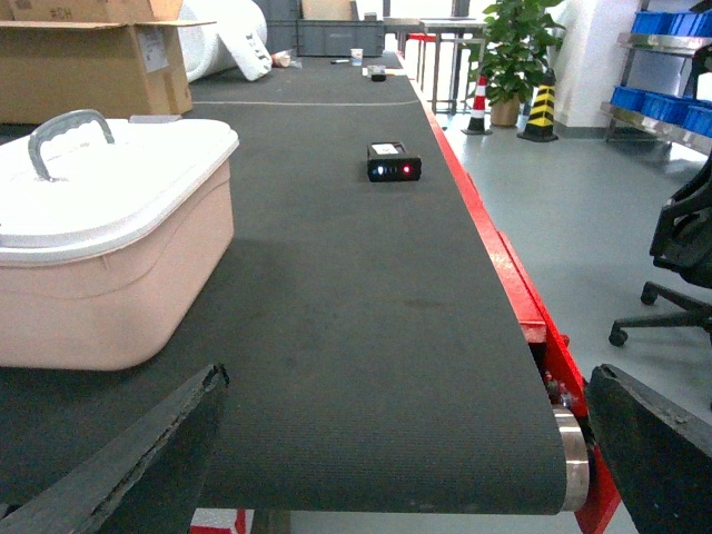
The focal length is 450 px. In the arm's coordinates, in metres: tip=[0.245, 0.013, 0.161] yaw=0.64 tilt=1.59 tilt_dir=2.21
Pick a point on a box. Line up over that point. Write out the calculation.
Box: at (112, 302)
Going straight down, the gripper lands: below the picture
Offset right in the picture ≈ -0.207 m
Offset up in the picture ≈ 0.209 m
Picture right, in the arm's axes = (cos(yaw), sin(yaw)) = (cos(0.64), sin(0.64)) = (0.802, 0.597)
Picture up, in the arm's axes = (-sin(yaw), cos(yaw)) = (-0.597, 0.802)
Move = offset right * picture right + offset up * picture up = -0.207 * (0.802, 0.597) + 0.209 * (-0.597, 0.802) = (-0.291, 0.044) m
Goal = tip + move = (0.245, 0.013) + (-0.291, 0.044) = (-0.046, 0.057) m
Distance to move = sqrt((-0.291)^2 + 0.044^2) = 0.294 m
Lined up to begin with (within 0.02 m)? 0.294 >= 0.02, so no
